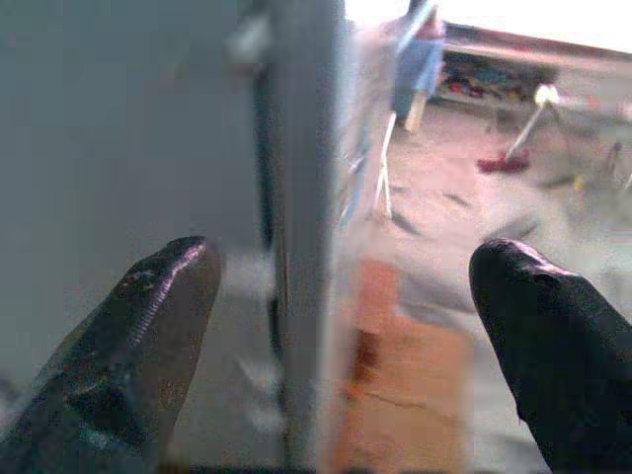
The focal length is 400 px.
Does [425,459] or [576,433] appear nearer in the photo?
[576,433]

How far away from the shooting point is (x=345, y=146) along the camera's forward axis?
0.20 m

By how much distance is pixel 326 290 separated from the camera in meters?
0.26

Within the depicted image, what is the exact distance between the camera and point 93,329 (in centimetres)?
6.3

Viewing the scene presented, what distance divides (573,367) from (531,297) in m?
0.01

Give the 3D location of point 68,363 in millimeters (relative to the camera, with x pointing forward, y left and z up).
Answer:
(59, 36, -19)

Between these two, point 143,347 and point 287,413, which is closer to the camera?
point 143,347

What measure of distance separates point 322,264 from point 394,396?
77.3cm

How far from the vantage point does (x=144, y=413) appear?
65mm

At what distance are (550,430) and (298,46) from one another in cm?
14.9

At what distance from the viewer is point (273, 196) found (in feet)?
0.69

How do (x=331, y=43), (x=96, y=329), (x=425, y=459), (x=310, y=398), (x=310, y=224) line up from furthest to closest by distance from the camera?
(x=425, y=459)
(x=310, y=398)
(x=310, y=224)
(x=331, y=43)
(x=96, y=329)

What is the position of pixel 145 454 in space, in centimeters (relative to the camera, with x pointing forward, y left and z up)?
(6.7, 2.8, -3.6)

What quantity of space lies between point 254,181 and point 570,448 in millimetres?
172

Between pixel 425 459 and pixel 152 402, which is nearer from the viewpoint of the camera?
pixel 152 402

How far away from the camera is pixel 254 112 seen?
181 mm

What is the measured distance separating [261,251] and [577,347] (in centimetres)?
19.2

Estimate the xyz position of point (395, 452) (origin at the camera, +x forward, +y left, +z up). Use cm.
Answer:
(82.5, -16.1, -44.2)

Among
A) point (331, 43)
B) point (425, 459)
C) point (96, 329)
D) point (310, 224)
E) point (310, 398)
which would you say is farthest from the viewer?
point (425, 459)

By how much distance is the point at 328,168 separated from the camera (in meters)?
0.20

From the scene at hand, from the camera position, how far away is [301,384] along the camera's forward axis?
13.72 inches

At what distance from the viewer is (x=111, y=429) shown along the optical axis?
62 mm

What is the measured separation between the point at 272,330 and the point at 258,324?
0.037 ft
